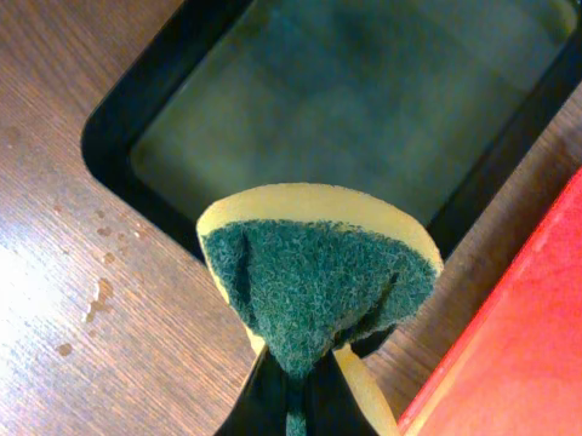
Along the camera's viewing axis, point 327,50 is 24.6 cm out.
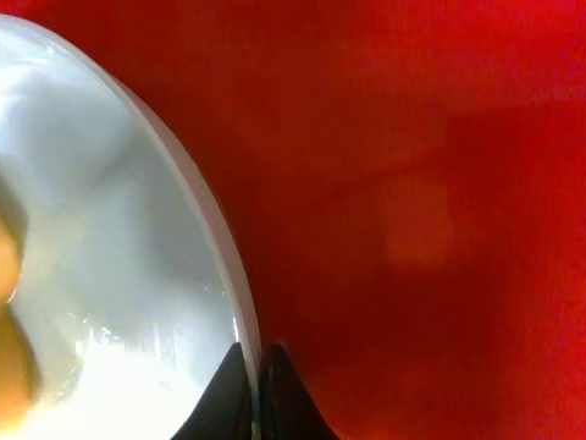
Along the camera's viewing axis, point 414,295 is 9.1 cm out.
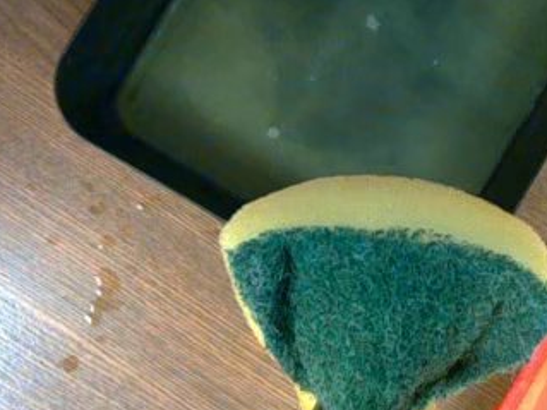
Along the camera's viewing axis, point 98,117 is 27.0 cm out.
